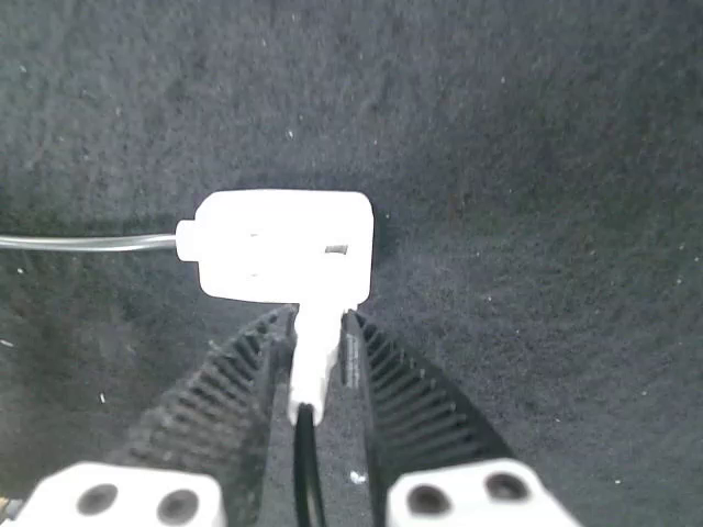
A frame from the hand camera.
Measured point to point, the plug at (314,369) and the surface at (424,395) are 2.9 centimeters apart.
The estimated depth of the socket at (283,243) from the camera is 13.7 centimeters.
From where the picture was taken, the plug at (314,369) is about 11.4 centimeters away.
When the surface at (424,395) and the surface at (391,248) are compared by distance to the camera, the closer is the surface at (424,395).
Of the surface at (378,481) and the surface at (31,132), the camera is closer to the surface at (378,481).
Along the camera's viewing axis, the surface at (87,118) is 13.9 centimeters out.
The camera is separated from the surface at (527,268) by 15.5 centimeters.
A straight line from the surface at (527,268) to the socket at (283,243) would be 7.6 centimeters long.
